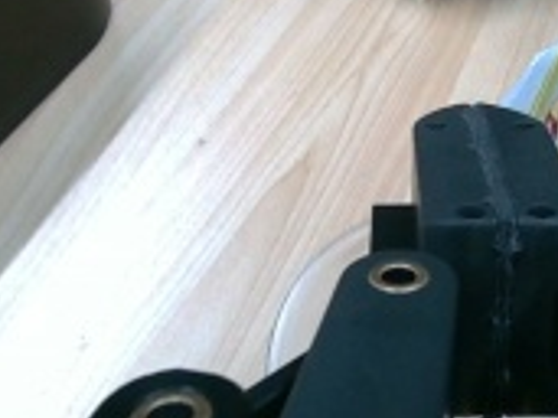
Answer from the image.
Estimate the camera's range to point 187,66. Answer in cm. Return JSON. Answer: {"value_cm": 29.4}
Tell me how far it is between point 327,96 and point 184,66. Answer in cm. Return JSON. Answer: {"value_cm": 5.9}
Say how far point 305,57 is from point 187,66. Answer in cm. Return JSON. Answer: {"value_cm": 4.7}
point 305,57 further than 10 centimetres from cam
Return JSON. Answer: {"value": true}
Compute the depth of point 4,187 in camera coordinates. Answer in cm. Return JSON. Answer: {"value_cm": 26.3}
What's the distance between point 4,187 and point 272,249 in cm? Return JSON. Answer: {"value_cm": 9.4}
